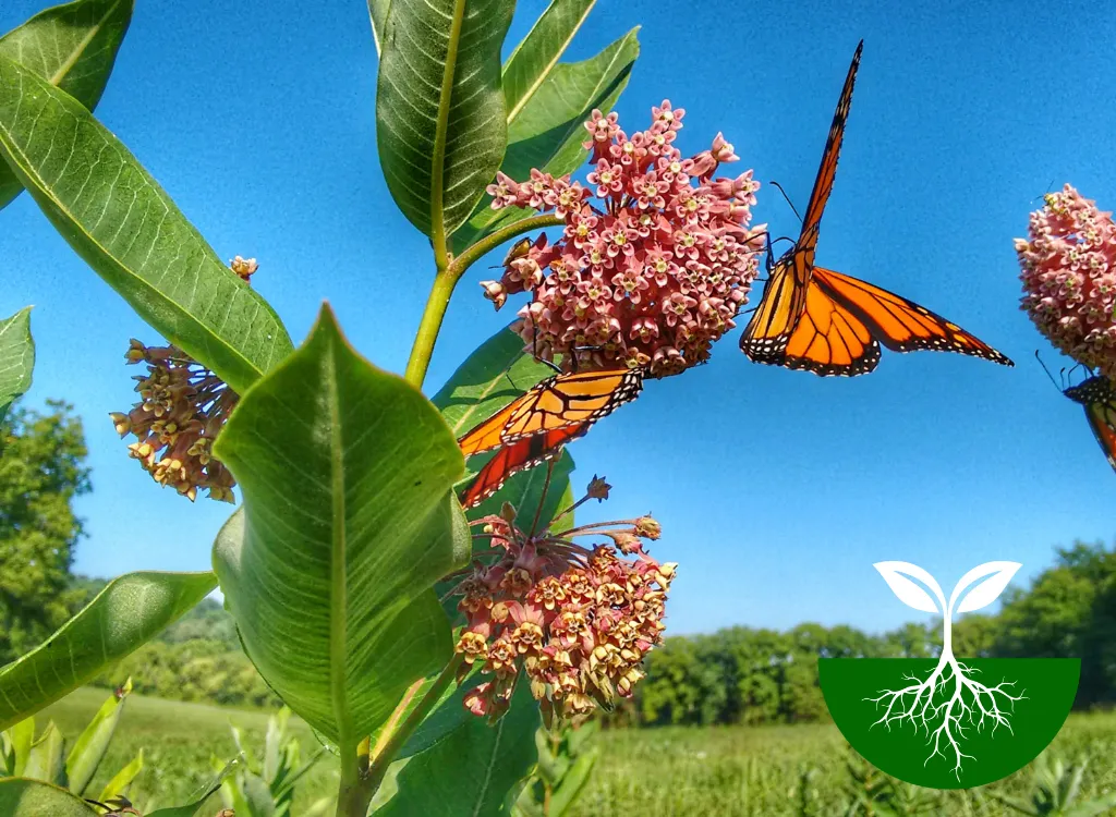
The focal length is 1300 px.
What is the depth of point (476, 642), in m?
0.302
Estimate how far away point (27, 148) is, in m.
0.268
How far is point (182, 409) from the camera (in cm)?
35.1
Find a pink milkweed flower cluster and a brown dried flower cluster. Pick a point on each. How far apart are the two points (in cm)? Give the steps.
Pink milkweed flower cluster: pixel (633, 251), depth ≈ 32.2 cm
Brown dried flower cluster: pixel (181, 416), depth ≈ 34.9 cm
Gap in the image plane ≈ 12.6 cm
Depth gap = 34.9 - 32.2 = 2.7 cm
Straight-line distance = sqrt(gap in the image plane^2 + depth gap^2) = sqrt(12.6^2 + 2.7^2) = 12.9 cm
